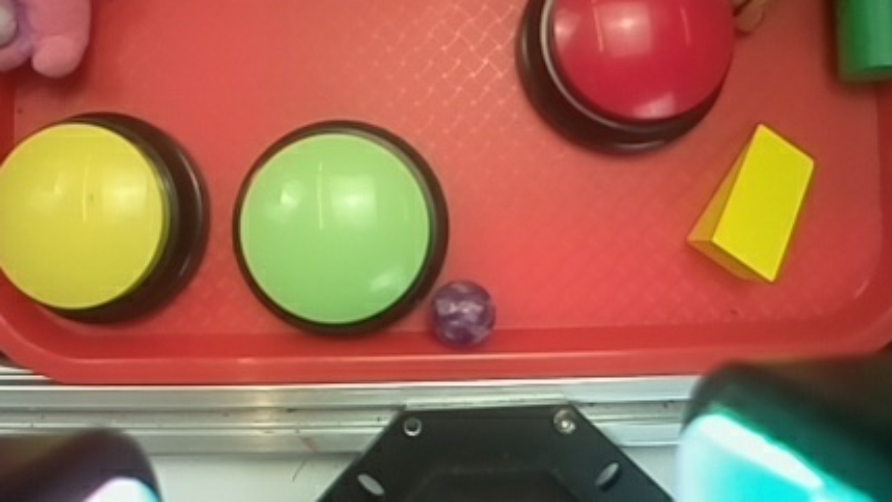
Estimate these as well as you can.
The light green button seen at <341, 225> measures 8.2 centimeters across.
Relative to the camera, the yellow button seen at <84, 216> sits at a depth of 25.8 centimeters.
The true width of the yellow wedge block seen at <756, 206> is 3.4 centimeters.
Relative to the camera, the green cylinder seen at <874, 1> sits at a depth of 27.0 centimeters.
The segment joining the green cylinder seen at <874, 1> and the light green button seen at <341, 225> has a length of 23.6 centimeters.
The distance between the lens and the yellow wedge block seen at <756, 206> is 27.4 centimeters.
